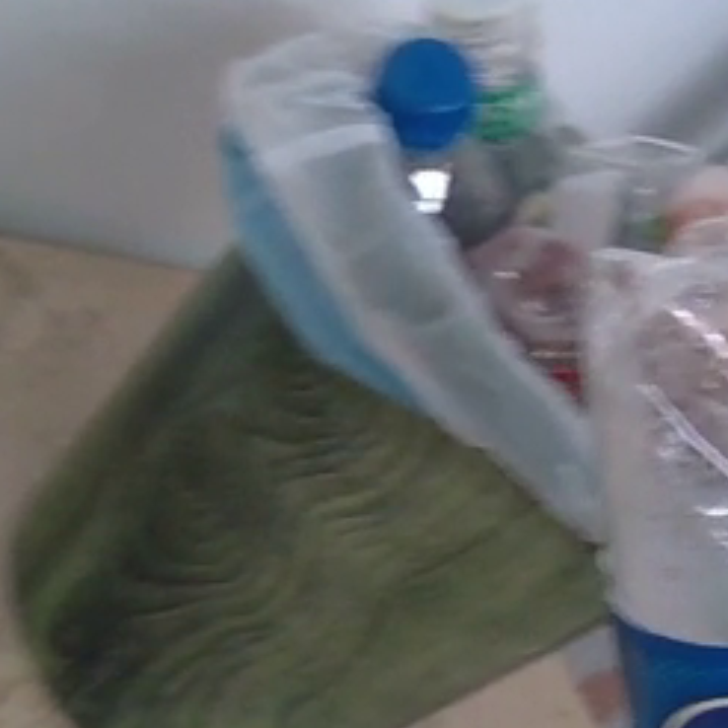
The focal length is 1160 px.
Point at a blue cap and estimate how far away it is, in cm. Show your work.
Location: (427, 87)
Endpoints: (424, 39), (424, 152)
Size in pixels = 152 - 39 = 113 px
Real size ≈ 3.5 cm
Depth = focal length * real size / size in pixels = 1160 * 3.5 / 113 = 35.9 cm
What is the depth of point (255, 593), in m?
0.40
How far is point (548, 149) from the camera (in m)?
0.45
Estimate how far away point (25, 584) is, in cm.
48.6
